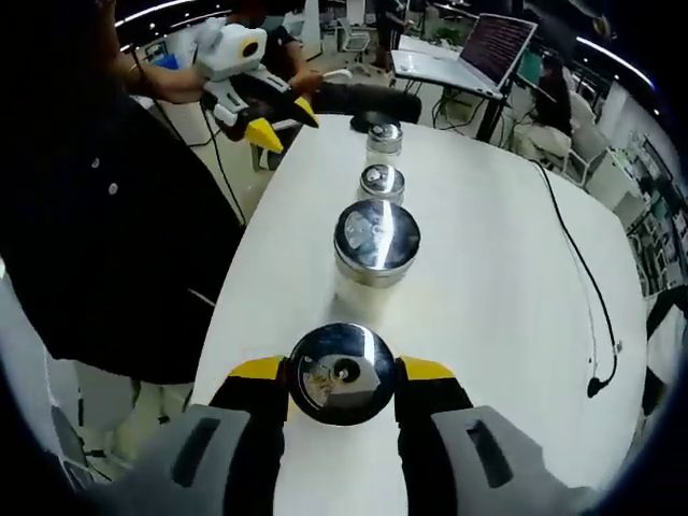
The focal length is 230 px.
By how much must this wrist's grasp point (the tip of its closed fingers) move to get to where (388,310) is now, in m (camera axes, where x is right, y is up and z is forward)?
(0.039, -0.001, 0.108)

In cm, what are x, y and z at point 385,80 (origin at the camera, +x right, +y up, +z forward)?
(60.1, 243.1, 235.1)

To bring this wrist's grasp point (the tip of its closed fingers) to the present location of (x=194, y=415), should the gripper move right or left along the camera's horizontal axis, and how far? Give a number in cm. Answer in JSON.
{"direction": "left", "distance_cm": 5.7}

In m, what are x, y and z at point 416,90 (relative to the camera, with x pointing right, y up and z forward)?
(0.595, 1.322, 1.361)

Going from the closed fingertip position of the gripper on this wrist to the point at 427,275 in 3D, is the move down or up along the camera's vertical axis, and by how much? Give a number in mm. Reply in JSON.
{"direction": "up", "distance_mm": 34}

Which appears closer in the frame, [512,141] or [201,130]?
[512,141]

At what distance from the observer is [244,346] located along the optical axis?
21.6 centimetres

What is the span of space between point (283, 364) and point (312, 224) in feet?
0.701

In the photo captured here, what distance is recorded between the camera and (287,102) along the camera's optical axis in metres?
0.234

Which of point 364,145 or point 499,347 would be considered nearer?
point 499,347

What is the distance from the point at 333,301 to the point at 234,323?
116mm

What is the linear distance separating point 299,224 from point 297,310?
0.377 feet

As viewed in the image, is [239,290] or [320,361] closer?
[320,361]

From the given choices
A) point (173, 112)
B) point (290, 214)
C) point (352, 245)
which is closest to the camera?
point (352, 245)

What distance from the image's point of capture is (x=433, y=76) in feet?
1.146

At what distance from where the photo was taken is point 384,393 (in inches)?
3.75

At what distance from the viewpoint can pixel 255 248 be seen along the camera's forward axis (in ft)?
0.901

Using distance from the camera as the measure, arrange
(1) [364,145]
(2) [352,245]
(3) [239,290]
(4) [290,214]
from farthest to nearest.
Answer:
1. (1) [364,145]
2. (4) [290,214]
3. (3) [239,290]
4. (2) [352,245]

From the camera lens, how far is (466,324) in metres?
0.224

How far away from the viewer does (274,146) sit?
0.213 m

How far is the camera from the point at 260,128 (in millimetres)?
199

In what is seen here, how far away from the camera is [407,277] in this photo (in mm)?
254

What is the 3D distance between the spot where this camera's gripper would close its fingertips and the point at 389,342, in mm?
105

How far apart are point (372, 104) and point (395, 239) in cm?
94.6

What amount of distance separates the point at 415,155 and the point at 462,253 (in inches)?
8.09

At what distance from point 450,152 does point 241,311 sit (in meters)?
0.450

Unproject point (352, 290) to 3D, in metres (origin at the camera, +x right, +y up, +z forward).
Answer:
(0.008, -0.024, 0.162)
